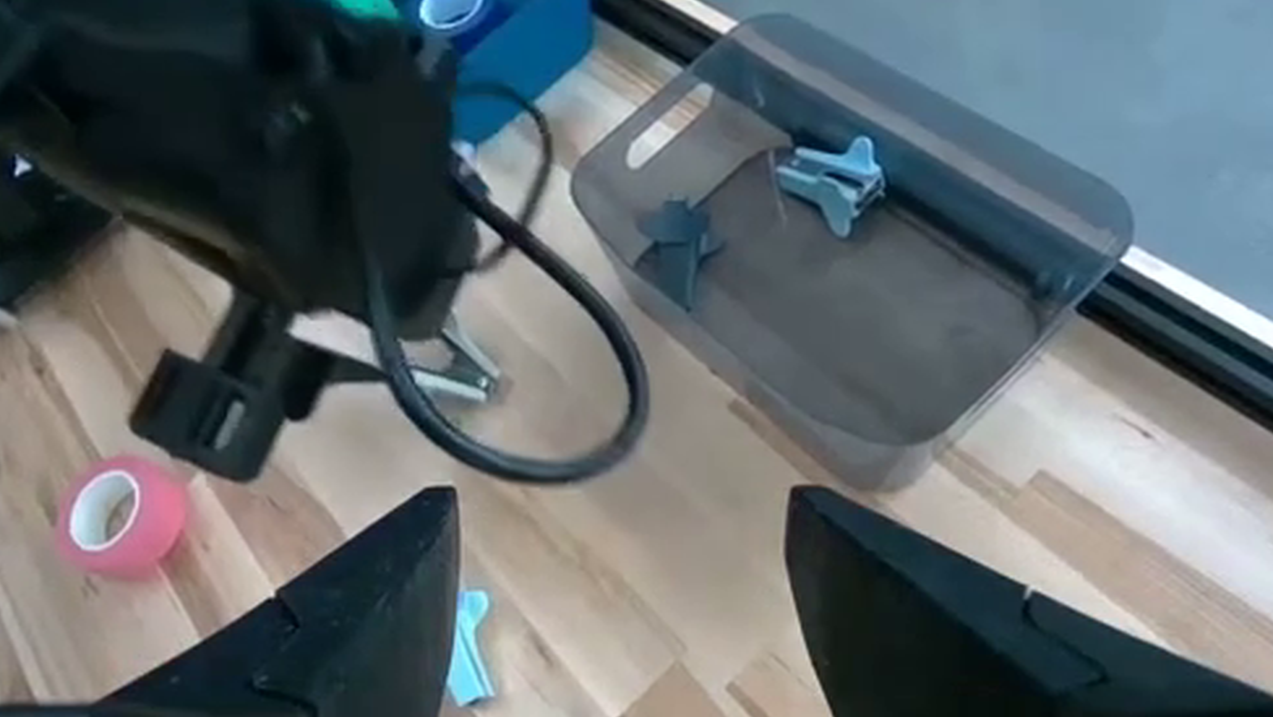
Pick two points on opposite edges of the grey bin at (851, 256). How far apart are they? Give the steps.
True span ≈ 20.7 cm
Edges: (677, 77), (1021, 372)
Span in the image = √((1021 − 677)² + (372 − 77)²) = 453 px
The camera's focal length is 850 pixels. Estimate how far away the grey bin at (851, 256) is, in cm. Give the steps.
Distance from the camera = focal length × true span / span in the image = 850 × 20.7 / 453 = 38.8 cm
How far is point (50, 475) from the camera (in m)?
0.497
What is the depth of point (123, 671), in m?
0.429
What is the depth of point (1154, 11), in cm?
143.2
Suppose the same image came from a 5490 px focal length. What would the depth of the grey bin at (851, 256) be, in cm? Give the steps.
Distance from the camera = focal length × true span / span in the image = 5490 × 20.7 / 453 = 250.9 cm
